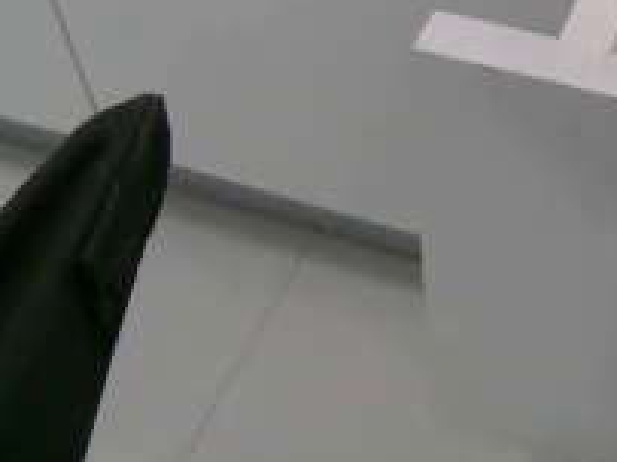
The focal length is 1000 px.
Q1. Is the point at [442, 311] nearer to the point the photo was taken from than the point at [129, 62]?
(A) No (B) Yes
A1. (B)

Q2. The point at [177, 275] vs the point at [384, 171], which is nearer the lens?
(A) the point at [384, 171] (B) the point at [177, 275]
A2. (A)

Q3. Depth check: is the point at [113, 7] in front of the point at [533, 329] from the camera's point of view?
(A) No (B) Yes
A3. (A)

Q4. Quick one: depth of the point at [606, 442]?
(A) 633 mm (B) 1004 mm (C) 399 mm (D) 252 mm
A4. (C)

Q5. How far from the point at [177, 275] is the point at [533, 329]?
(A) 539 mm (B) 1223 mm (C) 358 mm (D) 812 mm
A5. (A)

